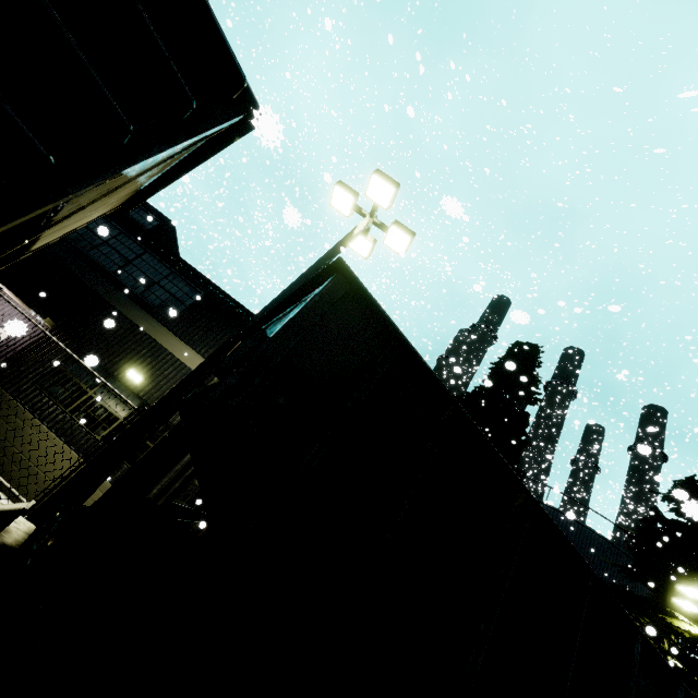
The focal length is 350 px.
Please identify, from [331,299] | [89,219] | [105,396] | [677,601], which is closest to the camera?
[331,299]

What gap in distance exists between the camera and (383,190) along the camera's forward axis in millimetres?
8164

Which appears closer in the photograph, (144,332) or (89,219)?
(89,219)

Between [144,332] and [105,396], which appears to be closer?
[105,396]

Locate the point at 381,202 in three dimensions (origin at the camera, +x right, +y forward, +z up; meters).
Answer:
(0.78, 8.42, 3.54)

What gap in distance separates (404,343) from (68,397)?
11003 mm

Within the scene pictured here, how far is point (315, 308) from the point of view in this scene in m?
2.39

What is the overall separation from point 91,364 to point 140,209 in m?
14.8

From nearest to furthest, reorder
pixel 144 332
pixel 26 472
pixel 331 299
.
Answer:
pixel 331 299
pixel 26 472
pixel 144 332

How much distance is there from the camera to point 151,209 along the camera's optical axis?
661 inches

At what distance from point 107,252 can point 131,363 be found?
177 inches

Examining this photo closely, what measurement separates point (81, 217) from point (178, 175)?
0.90 meters

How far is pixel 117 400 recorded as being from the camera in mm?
10031

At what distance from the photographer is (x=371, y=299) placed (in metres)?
2.56

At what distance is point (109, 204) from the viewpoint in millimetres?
3189

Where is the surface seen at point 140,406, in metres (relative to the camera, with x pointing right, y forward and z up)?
(-6.05, 10.12, -1.66)

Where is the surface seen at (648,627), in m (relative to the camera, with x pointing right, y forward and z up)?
(2.95, 3.44, -2.74)

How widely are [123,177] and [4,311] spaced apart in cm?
1479

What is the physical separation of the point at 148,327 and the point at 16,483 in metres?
5.03

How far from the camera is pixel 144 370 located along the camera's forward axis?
1045 cm

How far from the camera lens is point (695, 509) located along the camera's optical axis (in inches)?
78.3

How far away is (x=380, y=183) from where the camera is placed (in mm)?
8094

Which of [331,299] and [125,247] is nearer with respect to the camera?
[331,299]
